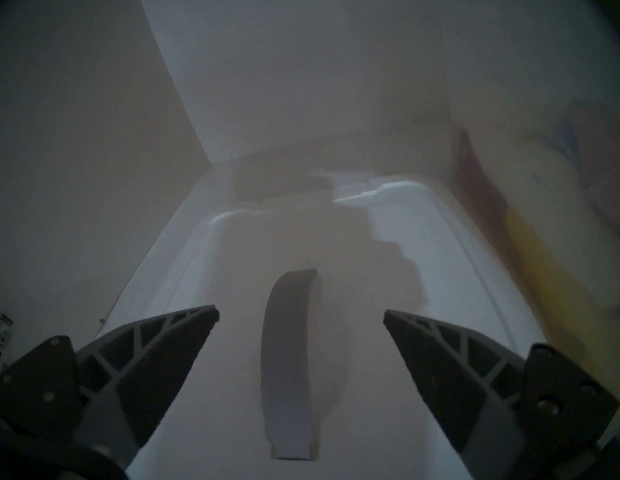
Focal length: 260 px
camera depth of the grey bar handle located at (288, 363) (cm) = 12.6
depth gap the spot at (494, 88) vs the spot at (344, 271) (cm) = 3.5
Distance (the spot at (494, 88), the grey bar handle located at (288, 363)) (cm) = 33.1
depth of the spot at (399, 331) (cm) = 9.9
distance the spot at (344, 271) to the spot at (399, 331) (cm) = 11.1
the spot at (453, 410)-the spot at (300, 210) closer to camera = spot at (453, 410)
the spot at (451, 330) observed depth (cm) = 8.3
